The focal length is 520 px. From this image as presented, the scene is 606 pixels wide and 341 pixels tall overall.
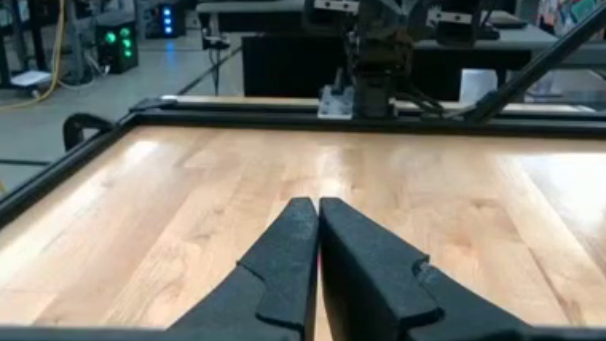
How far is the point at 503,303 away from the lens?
41.0cm

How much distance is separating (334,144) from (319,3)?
0.734 feet

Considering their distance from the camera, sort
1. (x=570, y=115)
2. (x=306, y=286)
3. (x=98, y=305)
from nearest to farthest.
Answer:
1. (x=306, y=286)
2. (x=98, y=305)
3. (x=570, y=115)

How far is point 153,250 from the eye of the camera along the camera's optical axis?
47.8 centimetres

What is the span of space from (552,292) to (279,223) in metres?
0.40

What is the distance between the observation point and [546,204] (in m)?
0.56

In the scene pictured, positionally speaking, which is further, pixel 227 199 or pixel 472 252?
pixel 227 199

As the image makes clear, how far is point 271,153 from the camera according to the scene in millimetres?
712

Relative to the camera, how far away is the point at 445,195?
1.922 feet

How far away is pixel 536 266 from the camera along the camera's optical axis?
45.6cm

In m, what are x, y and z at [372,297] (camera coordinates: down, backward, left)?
(0.018, -0.075, -0.010)

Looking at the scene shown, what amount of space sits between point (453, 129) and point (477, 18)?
23.9 cm

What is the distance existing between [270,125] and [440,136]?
0.844ft

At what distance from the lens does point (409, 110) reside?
83.1 cm

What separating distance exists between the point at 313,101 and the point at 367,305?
2.753 ft

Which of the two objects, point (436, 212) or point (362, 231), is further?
point (436, 212)

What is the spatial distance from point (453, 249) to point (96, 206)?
0.38m

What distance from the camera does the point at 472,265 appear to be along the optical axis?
0.46m

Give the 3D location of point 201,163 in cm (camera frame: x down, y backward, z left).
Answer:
(-1.0, -68.2, 13.5)

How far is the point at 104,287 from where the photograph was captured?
42.6cm

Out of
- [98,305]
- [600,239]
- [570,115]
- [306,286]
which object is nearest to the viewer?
[306,286]

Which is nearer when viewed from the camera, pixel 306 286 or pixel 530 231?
pixel 306 286

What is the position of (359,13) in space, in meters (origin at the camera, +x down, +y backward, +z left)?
(-0.176, -0.573, -0.063)
